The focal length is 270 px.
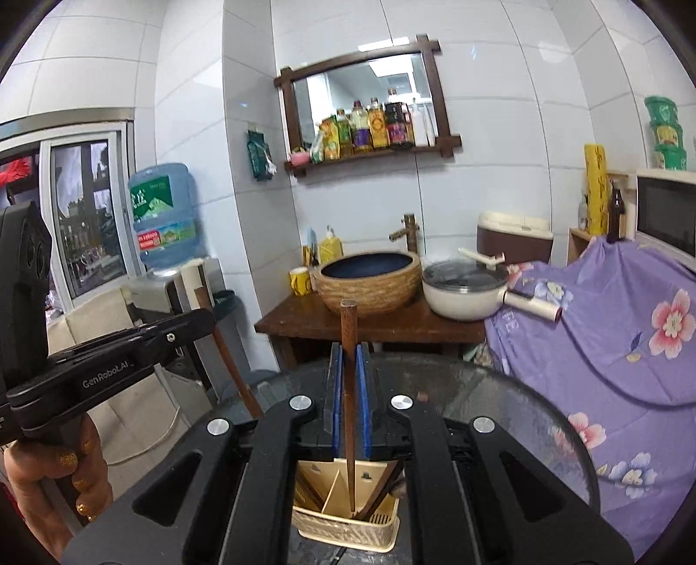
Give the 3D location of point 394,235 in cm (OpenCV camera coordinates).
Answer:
(18.2, -17.6, 101.8)

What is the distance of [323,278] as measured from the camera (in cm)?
87.3

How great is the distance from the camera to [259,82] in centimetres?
91.7

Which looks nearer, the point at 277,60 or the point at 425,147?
the point at 425,147

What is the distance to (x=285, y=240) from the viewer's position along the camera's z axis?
3.854ft

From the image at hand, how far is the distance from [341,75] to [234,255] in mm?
927

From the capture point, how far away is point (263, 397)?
22.22 inches

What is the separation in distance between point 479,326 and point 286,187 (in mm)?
1001

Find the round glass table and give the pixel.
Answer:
(522,417)

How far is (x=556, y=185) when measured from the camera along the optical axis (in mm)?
833

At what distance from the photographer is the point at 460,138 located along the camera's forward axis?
88.7 centimetres

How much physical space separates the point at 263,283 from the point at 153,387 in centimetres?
74.7

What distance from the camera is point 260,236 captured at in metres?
1.018

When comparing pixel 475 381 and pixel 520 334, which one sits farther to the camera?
pixel 520 334

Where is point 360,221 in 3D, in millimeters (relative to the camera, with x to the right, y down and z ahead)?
(59, -264, 1180)

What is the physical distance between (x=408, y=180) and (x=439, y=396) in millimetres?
868

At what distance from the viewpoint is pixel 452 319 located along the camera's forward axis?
75.9 cm

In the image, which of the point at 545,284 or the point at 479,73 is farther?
the point at 479,73
